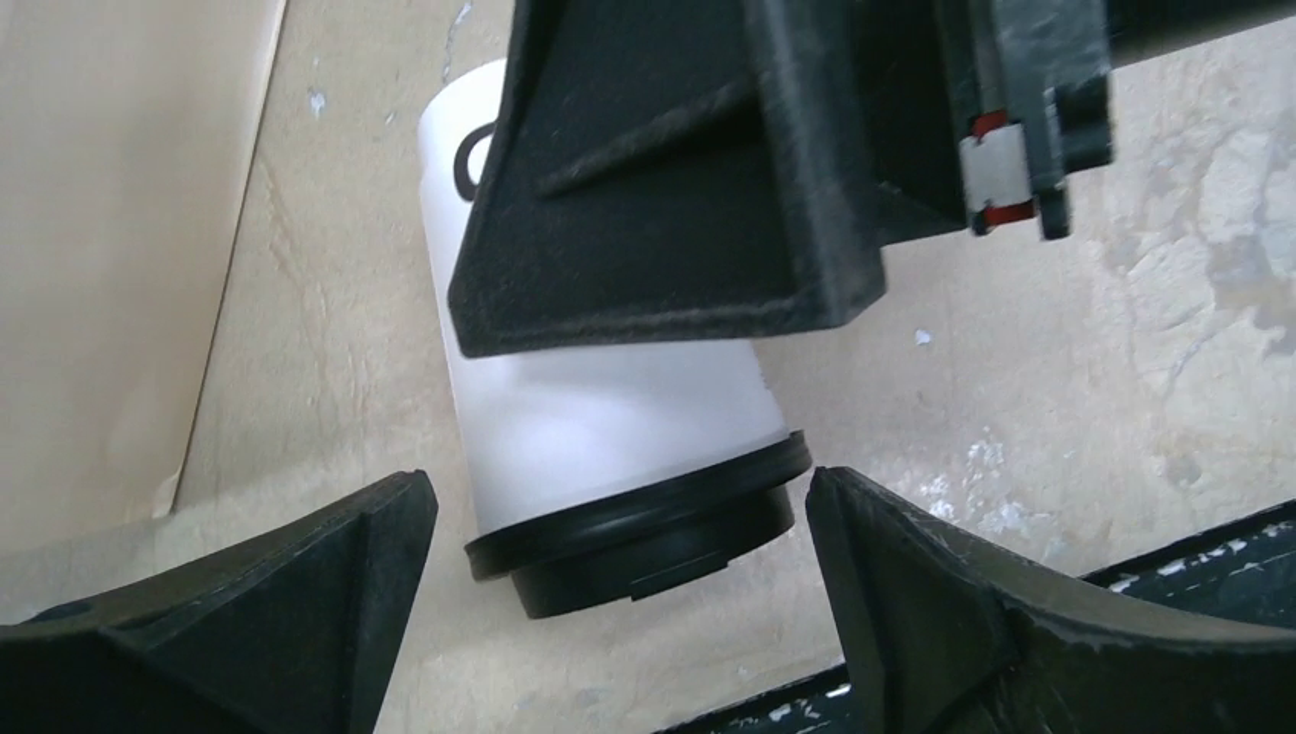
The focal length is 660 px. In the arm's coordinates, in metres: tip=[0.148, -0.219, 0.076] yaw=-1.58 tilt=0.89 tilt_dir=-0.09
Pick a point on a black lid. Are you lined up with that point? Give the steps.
Black lid: at (622, 546)
Going straight down, the gripper lands at: (623, 484)
Error right in the picture ≈ -0.001 m
Error up in the picture ≈ -0.007 m
Picture right, in the arm's axes = (cos(yaw), sin(yaw)) = (cos(-1.58), sin(-1.58)) = (-0.009, -1.000)
Picture up, in the arm's axes = (-sin(yaw), cos(yaw)) = (1.000, -0.009)
Move = error right × picture right + error up × picture up = -0.001 × (-0.009, -1.000) + (-0.007) × (1.000, -0.009) = (-0.007, 0.001) m
New position = tip + move = (0.148, -0.219) + (-0.007, 0.001) = (0.141, -0.218) m
Distance to move = √((-0.007)² + 0.001²) = 0.007 m
Lined up (within 0.02 m)? 0.007 < 0.02, so yes
